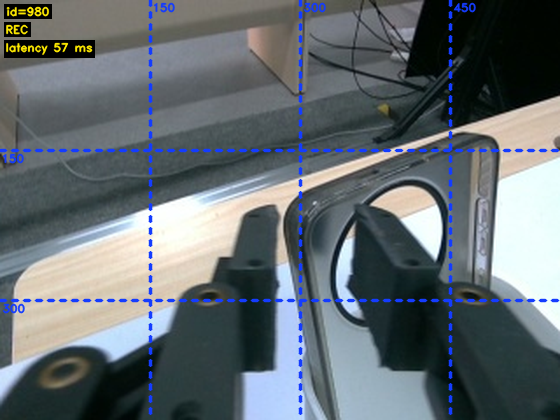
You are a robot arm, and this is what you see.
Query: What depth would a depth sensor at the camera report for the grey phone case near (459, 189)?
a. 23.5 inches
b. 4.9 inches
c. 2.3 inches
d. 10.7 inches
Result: b.
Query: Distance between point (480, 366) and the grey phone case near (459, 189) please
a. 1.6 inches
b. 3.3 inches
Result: b.
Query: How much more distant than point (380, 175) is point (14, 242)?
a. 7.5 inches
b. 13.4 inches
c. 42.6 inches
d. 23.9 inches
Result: c.
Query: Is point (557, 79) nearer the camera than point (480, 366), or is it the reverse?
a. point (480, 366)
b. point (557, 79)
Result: a.
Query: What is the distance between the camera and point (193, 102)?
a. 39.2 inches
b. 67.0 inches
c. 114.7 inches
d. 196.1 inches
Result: b.
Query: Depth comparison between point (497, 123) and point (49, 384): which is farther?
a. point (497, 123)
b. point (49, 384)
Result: a.
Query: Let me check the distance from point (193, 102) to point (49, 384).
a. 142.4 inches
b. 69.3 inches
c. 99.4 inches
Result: b.
